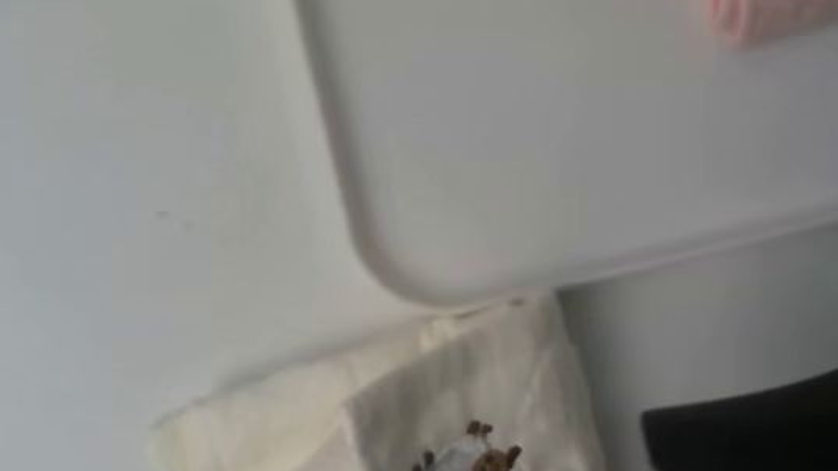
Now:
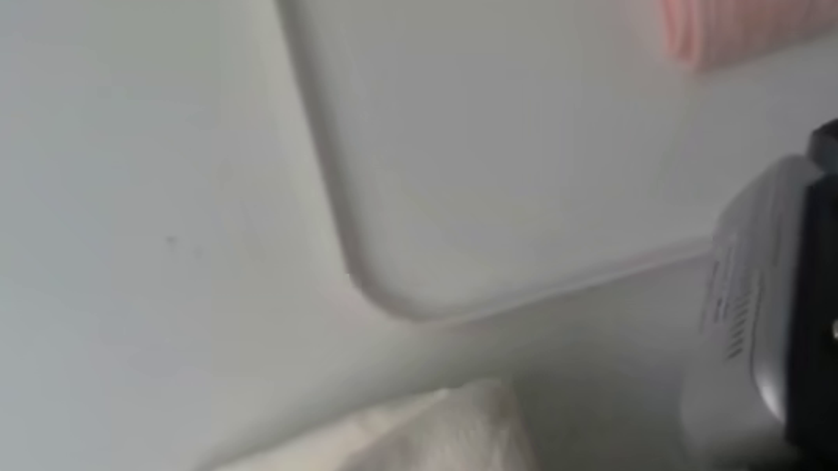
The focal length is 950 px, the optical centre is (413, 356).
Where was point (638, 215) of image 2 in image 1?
[667, 199]
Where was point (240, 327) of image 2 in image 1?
[236, 304]
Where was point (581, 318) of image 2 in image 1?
[601, 308]
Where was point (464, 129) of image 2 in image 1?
[486, 98]
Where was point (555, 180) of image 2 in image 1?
[580, 159]
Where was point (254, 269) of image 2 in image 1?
[253, 243]
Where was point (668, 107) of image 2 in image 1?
[706, 83]
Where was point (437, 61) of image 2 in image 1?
[460, 23]
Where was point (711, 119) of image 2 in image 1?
[752, 99]
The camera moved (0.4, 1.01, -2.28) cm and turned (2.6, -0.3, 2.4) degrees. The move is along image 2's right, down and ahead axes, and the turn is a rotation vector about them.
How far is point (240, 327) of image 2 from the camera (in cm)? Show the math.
Same point in image 1: (236, 304)
Lens distortion: small
With the camera's turn undone = (236, 304) rotated by (-2.6, 0.3, -2.4) degrees = (240, 355)
Shift in y = 355 − 327 = 28 px
Pixels from centre = 355 − 356 = -1 px
Depth = (focal length × move down − pixels from centre × move ahead) ÷ shift = (950 × 1.01 − (-1) × (-2.28)) ÷ 28 = (959.5 − 2.28) ÷ 28 = 957.22 ÷ 28 = 34.2 cm
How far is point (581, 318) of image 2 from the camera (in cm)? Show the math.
Same point in image 1: (601, 308)
Lens distortion: small
With the camera's turn undone = (601, 308) rotated by (-2.6, 0.3, -2.4) degrees = (605, 343)
Shift in y = 343 − 318 = 25 px
Pixels from centre = 343 − 356 = -13 px
Depth = (focal length × move down − pixels from centre × move ahead) ÷ shift = (950 × 1.01 − (-13) × (-2.28)) ÷ 25 = (959.5 − 29.64) ÷ 25 = 929.86 ÷ 25 = 37.2 cm
